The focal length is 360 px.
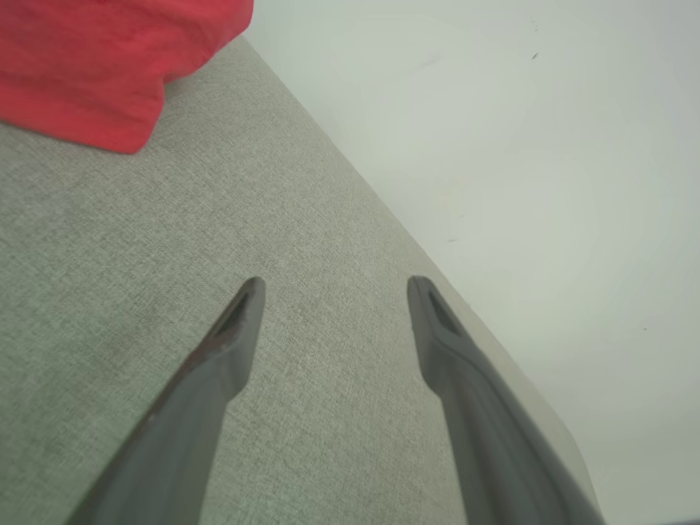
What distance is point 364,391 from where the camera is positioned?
23.1cm

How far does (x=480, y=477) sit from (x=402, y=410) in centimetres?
20.4

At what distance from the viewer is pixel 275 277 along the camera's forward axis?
218 mm

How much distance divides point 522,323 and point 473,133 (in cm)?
40.9

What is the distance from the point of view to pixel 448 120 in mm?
573

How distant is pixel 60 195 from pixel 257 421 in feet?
0.44

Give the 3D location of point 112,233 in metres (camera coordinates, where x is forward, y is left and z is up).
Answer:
(0.154, 0.107, 0.013)

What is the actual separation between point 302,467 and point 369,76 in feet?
1.80

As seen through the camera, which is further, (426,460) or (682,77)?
(682,77)

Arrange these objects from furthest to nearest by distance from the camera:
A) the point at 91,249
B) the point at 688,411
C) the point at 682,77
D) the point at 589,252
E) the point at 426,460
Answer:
the point at 688,411 → the point at 589,252 → the point at 682,77 → the point at 426,460 → the point at 91,249

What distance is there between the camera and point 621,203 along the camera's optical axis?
0.59m

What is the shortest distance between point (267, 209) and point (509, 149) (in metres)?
0.48

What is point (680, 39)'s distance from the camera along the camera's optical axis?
0.47m

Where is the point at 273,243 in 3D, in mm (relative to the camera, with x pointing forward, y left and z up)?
(231, 50, 12)

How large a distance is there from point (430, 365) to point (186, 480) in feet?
0.19

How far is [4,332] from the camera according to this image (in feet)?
0.37

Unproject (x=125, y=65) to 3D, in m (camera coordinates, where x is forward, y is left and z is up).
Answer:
(0.149, 0.097, 0.085)

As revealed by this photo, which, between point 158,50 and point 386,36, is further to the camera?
point 386,36

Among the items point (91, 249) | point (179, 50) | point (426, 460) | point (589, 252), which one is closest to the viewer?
point (91, 249)

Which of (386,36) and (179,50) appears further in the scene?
(386,36)

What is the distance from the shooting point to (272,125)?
1.032 feet

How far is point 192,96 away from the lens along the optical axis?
0.803 feet

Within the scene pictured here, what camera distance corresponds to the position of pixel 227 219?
211 mm
